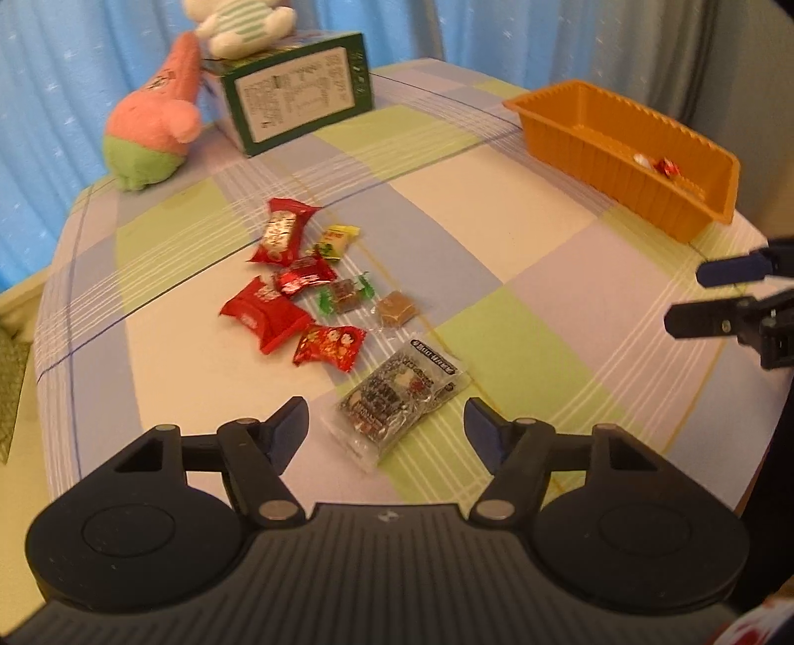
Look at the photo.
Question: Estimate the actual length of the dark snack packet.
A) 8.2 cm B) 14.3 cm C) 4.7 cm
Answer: A)

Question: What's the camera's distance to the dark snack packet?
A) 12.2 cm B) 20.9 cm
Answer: B)

